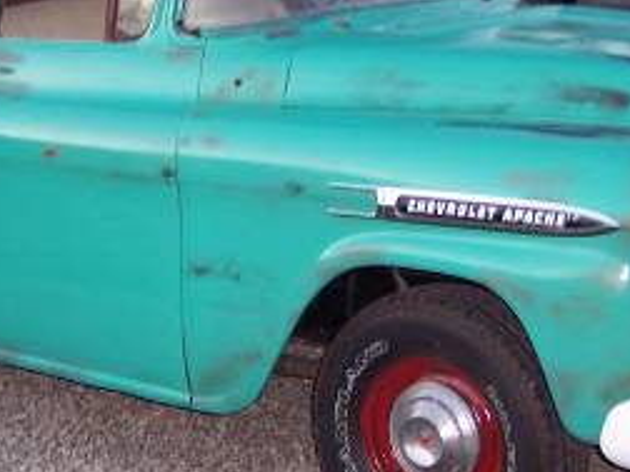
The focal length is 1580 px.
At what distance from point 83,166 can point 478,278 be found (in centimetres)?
143

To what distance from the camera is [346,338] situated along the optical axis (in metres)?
4.47

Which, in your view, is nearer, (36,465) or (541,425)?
(541,425)

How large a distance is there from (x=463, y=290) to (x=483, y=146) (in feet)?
1.40

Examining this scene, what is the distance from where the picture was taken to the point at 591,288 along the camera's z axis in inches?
155

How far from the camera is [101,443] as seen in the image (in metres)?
5.62

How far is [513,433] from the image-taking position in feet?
13.8

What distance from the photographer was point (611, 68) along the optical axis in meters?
4.35

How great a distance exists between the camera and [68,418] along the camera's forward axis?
590cm

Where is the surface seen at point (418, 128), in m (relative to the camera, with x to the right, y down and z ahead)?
(0.28, -0.29, 4.31)

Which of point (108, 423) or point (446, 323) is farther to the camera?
point (108, 423)

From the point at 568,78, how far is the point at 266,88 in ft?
2.94

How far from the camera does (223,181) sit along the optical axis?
4.57 metres

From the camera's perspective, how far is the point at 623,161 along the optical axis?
396cm

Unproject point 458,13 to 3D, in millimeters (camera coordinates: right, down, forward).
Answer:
(480, -744, 5293)

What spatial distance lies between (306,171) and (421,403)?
0.71 metres

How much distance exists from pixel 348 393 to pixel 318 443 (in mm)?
204

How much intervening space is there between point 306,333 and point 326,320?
0.07m

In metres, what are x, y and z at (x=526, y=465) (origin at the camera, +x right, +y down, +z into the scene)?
(0.55, 0.60, 4.19)

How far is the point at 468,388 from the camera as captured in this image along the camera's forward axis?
170 inches

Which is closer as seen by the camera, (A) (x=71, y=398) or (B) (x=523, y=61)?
(B) (x=523, y=61)
